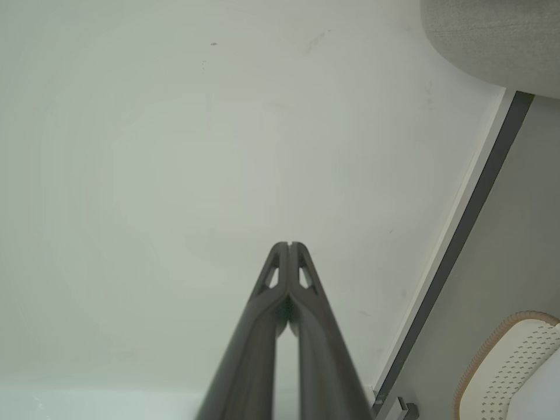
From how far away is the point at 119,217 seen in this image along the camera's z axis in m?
0.625

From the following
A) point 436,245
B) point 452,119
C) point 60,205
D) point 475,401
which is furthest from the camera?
point 436,245

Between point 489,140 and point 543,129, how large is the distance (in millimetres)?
89

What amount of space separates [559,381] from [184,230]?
721 mm

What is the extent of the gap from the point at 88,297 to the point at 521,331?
914 millimetres

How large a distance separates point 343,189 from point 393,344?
0.576 meters

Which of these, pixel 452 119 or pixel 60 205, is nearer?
pixel 452 119

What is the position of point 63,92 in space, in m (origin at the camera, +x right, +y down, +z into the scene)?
(-0.375, -0.203, 0.511)

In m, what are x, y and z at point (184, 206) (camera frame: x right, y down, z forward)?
(-0.204, -0.008, 0.618)

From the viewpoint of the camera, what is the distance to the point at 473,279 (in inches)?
25.14

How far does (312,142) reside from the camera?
22.15 inches

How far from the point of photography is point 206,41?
0.483m

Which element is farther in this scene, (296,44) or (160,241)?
(160,241)

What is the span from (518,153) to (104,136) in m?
0.810

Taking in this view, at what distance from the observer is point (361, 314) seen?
790 millimetres

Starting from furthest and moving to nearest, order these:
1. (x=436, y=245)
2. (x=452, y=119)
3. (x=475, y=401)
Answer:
(x=436, y=245)
(x=452, y=119)
(x=475, y=401)

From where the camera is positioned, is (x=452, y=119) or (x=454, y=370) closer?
(x=452, y=119)

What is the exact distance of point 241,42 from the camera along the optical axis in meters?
0.485

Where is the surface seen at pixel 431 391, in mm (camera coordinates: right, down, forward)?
(433, 519, 745)

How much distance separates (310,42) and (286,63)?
0.050 meters

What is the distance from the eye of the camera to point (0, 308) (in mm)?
727

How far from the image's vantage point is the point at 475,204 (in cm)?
62.9

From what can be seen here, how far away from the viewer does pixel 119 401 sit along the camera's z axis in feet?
3.086
